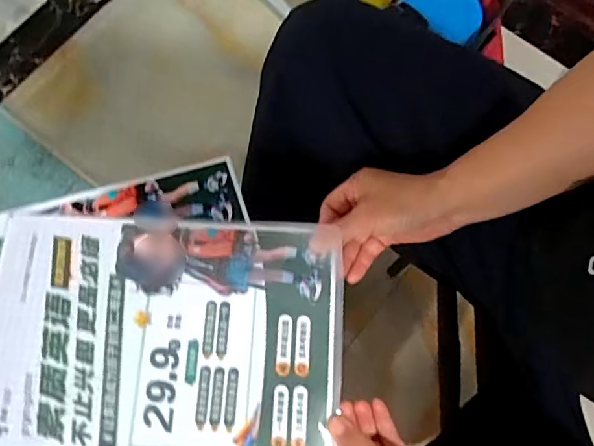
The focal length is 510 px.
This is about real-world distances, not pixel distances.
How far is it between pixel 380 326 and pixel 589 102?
1.898 ft

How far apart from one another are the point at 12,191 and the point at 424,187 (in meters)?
0.37

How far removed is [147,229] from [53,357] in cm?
13.3

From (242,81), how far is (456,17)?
19.87 inches

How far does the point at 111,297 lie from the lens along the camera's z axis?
0.44 metres

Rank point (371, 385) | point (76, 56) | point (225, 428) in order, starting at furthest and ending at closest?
point (76, 56)
point (371, 385)
point (225, 428)

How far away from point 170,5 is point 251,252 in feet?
2.73

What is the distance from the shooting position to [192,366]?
425 millimetres

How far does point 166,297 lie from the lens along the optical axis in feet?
1.45

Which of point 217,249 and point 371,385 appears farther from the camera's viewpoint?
point 371,385

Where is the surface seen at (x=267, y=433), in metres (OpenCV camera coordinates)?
(-0.024, 0.173, 0.408)

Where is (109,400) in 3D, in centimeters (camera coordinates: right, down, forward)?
(-15.6, 14.8, 41.5)

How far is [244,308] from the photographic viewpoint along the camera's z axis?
441mm

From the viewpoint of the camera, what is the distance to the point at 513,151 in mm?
375

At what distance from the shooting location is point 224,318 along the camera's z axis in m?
0.44

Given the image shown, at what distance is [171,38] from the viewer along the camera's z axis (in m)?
1.10

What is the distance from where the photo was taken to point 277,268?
0.45 meters

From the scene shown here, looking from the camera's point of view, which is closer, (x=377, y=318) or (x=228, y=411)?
(x=228, y=411)

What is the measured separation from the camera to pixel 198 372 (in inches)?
16.65

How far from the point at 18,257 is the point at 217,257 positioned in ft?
0.58

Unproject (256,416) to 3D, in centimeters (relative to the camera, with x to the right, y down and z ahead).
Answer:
(-3.4, 16.1, 41.2)

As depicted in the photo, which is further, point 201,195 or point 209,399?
point 201,195

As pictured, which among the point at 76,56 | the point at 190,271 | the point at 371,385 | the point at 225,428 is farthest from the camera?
the point at 76,56
